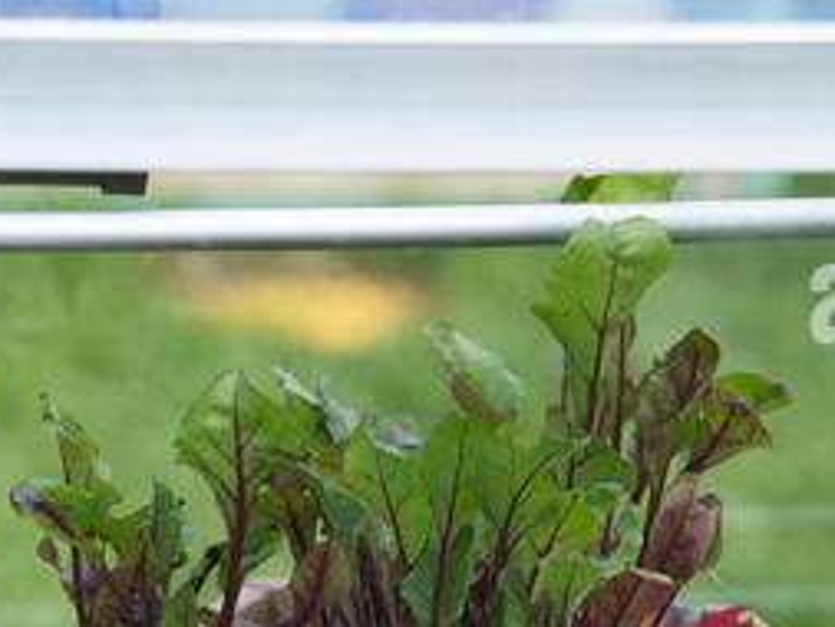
At what distance from the camera does the green leaf at (671, 397) appear (cm)? Roughly is fine. Spell it out. -> Two hundred three centimetres
